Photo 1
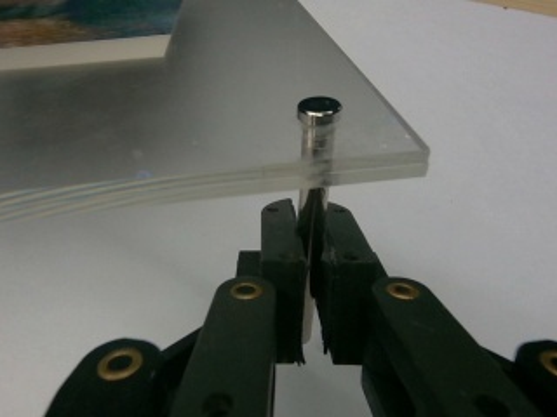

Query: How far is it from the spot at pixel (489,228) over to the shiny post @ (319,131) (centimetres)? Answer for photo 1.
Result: 11.0 cm
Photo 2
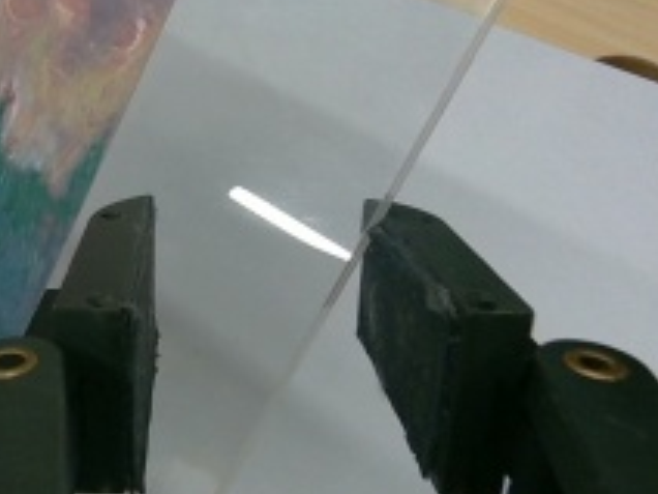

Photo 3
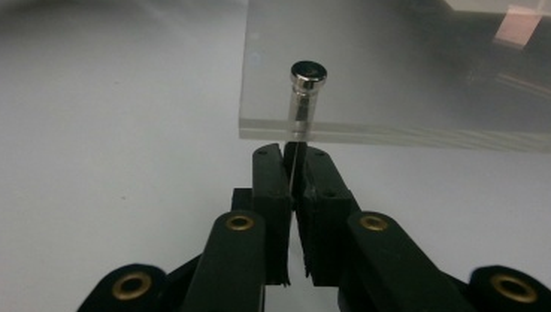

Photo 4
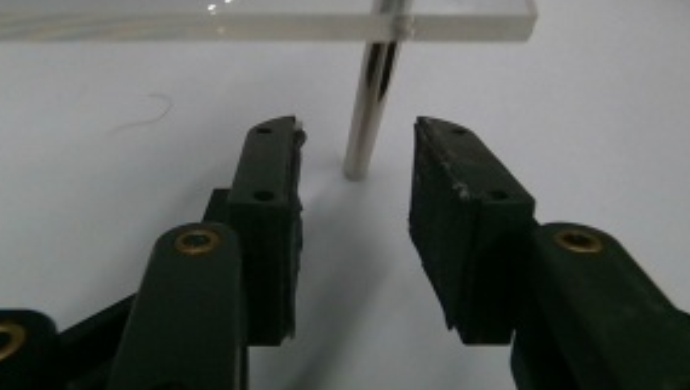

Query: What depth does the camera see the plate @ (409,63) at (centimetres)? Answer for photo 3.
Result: 19.6 cm
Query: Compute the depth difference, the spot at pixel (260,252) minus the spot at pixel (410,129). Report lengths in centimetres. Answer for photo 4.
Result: -6.5 cm
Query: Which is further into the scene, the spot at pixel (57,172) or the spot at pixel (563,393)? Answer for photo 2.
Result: The spot at pixel (57,172)
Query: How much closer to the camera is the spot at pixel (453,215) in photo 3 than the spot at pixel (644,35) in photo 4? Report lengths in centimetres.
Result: 4.5 cm
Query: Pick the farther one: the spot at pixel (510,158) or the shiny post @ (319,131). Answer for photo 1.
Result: The spot at pixel (510,158)
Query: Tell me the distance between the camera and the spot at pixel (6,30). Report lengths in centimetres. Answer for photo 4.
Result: 12.2 cm
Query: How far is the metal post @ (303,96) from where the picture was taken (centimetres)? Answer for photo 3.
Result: 8.1 cm
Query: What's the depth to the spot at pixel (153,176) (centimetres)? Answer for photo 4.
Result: 11.6 cm
